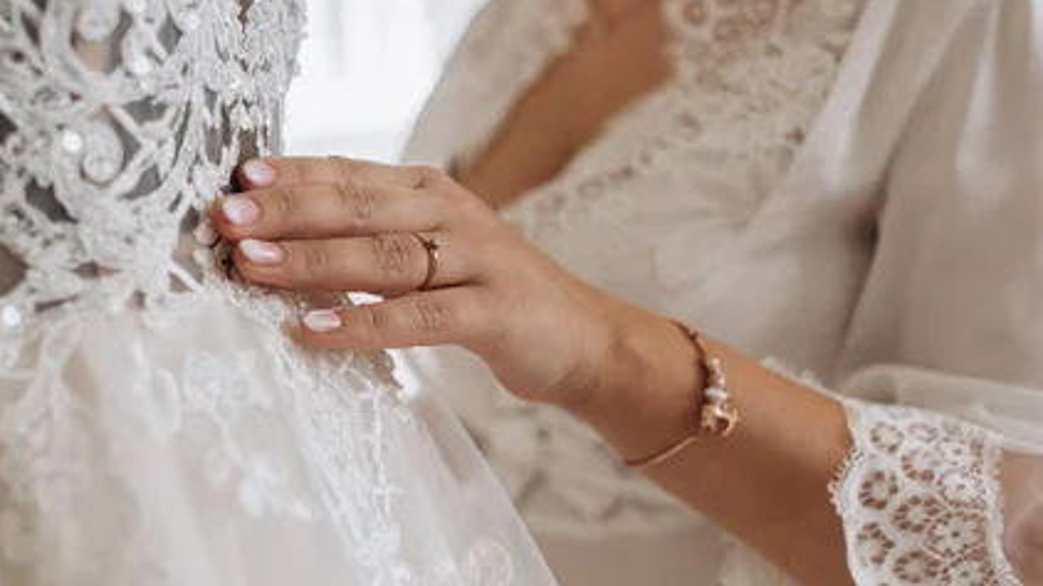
Input: How far into the scene is the gold bracelet, counting from the camera?
Output: roughly 905 millimeters
